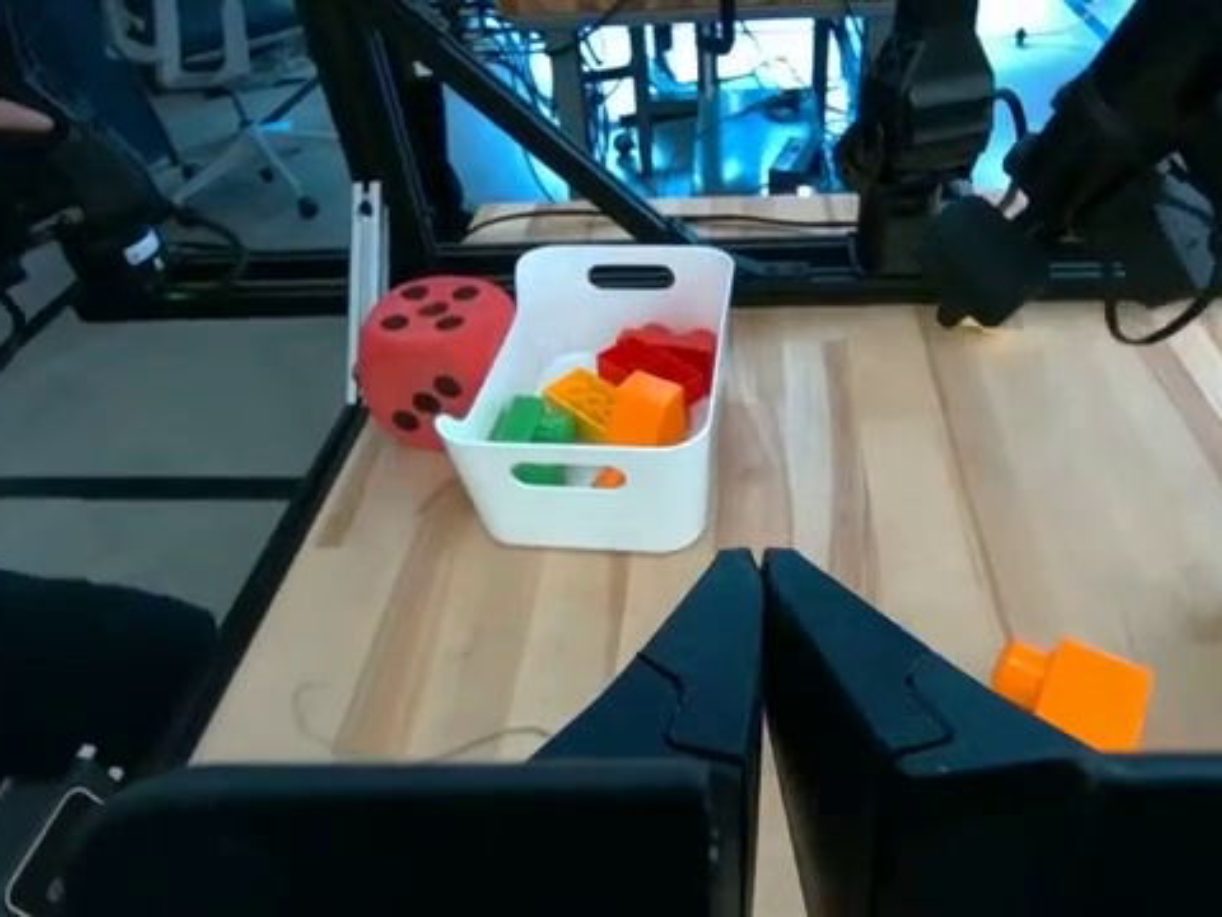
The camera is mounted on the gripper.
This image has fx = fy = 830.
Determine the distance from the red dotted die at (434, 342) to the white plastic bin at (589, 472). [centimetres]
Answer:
12.5 centimetres
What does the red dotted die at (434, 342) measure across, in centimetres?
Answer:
7.8 centimetres
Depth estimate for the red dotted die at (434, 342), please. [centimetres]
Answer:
46.4 centimetres
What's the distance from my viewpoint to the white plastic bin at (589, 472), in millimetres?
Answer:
421 millimetres
